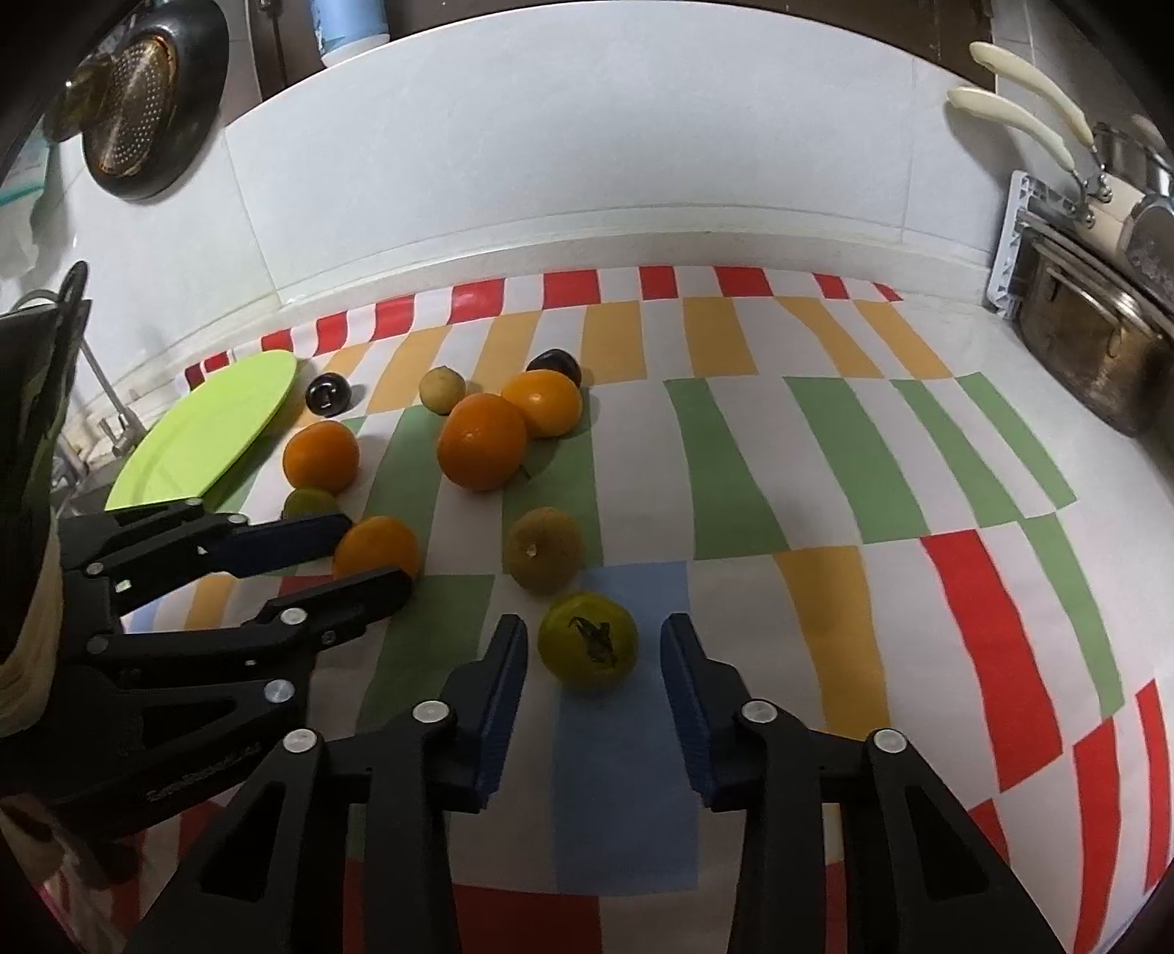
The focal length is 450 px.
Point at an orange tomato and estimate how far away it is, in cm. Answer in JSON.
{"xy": [483, 435], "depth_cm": 16.8}
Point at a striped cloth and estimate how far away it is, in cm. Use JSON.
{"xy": [792, 472], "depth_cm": 18.1}
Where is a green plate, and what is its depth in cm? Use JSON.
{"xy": [213, 425], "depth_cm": 26.7}
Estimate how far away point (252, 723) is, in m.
0.065
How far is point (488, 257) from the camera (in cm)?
30.7
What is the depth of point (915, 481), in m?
0.170
